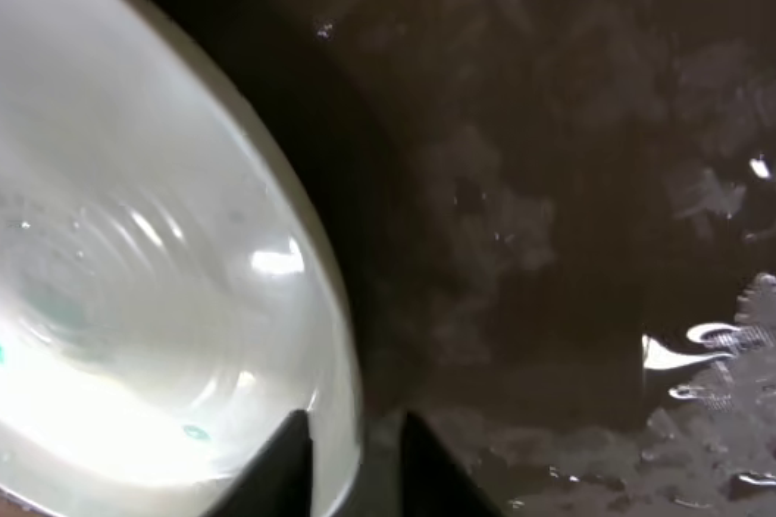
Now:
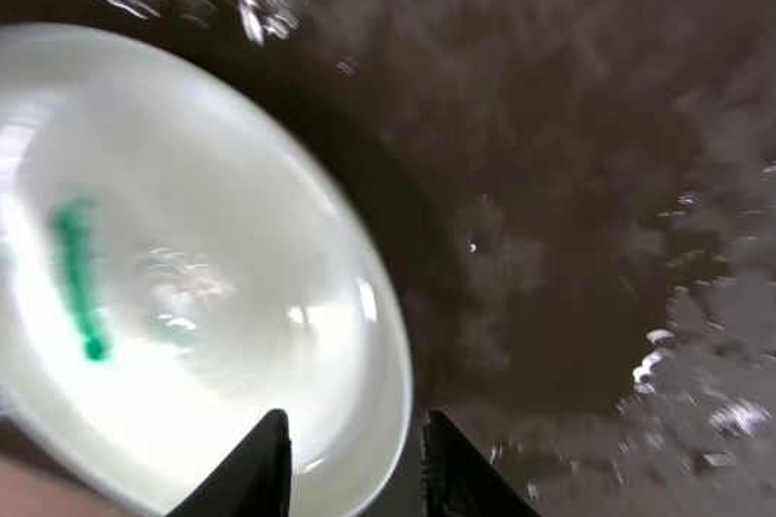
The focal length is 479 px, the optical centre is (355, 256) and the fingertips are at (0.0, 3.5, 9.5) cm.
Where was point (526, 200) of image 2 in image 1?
[536, 135]
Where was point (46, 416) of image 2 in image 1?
out of view
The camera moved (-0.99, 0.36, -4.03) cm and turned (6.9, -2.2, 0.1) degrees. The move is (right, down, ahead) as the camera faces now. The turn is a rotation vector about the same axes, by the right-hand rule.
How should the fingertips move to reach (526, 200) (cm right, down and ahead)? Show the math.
In image 1: (536, 135)
Lens distortion: small
Without the rotation = (536, 135) rotated by (-6.9, 2.2, -0.1) degrees = (553, 193)
Parallax in x = 553 - 526 = 27 px
Pixels from centre = 553 - 355 = 198 px
Depth = (focal length * move right - pixels from centre * move ahead) / parallax = (479 * (-0.99) - 198 * (-4.03)) / 27 = (-474.21 - (-797.94)) / 27 = 323.73 / 27 = 12.0 cm
Right of the camera = (x - centre x) * depth / focal length = (526 - 355) * 12.0 / 479 = 4.3 cm
Down from the camera = (y - centre y) * depth / focal length = (200 - 256) * 12.0 / 479 = -1.4 cm
Offset = (right, down, depth) - fingertips = (4.3, -1.4, 12.0) - (0.0, 3.5, 9.5) = (4.3, -4.9, 2.5) cm
Is that point where the fingertips would close? no
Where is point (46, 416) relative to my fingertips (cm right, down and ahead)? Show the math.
In image 1: out of view, so can't triangulate
Depth ≈ 21.9 cm
Right of the camera ≈ -14.3 cm
Down from the camera ≈ 7.4 cm
Offset = (right, down, depth) - fingertips = (-14.3, 7.4, 21.9) - (0.0, 3.5, 9.5) = (-14.3, 3.9, 12.4) cm
Is that point where the fingertips would close? no
